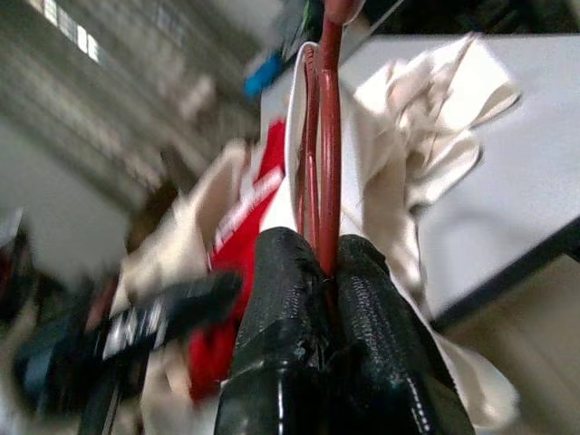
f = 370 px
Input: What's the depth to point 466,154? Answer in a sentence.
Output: The camera depth at point 466,154 is 25.1 cm.
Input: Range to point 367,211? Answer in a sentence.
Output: In this image, the depth of point 367,211 is roughly 23.2 cm.
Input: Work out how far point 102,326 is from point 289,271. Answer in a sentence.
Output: From point 102,326 to point 289,271 it is 13.8 cm.
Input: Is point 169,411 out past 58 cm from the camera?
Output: no
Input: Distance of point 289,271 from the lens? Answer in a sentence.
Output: The camera depth at point 289,271 is 6.8 cm.
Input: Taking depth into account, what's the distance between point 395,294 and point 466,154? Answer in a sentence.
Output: The Euclidean distance from point 395,294 to point 466,154 measures 21.7 cm.
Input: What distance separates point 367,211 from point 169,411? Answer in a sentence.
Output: Point 367,211 and point 169,411 are 23.5 cm apart.
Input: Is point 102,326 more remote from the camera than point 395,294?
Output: yes
